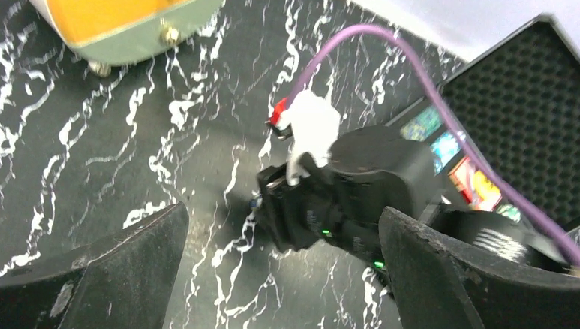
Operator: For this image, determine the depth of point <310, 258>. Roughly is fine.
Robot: 43 centimeters
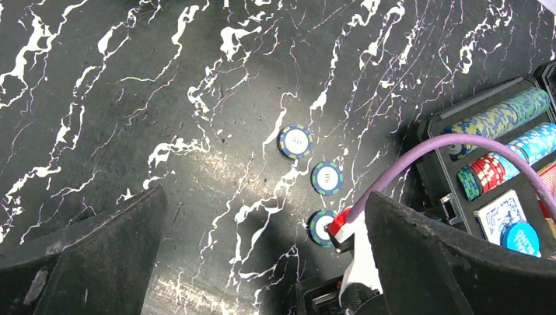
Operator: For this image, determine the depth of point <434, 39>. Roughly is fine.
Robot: 48 centimeters
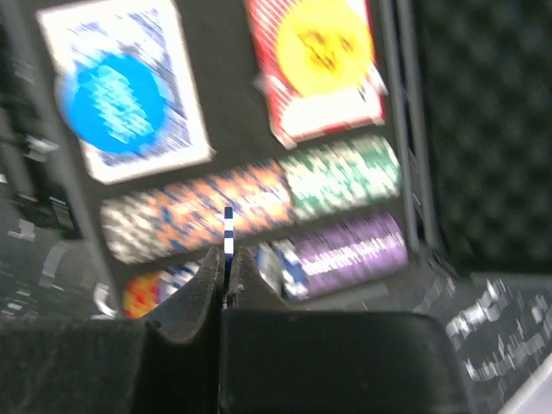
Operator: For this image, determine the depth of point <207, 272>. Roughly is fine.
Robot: 11 centimeters
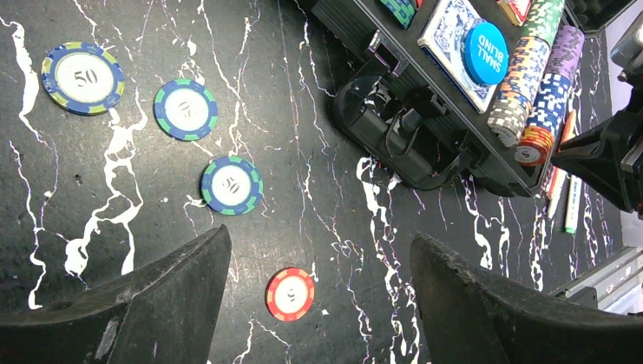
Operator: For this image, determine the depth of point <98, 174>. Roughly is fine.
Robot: 22 centimeters
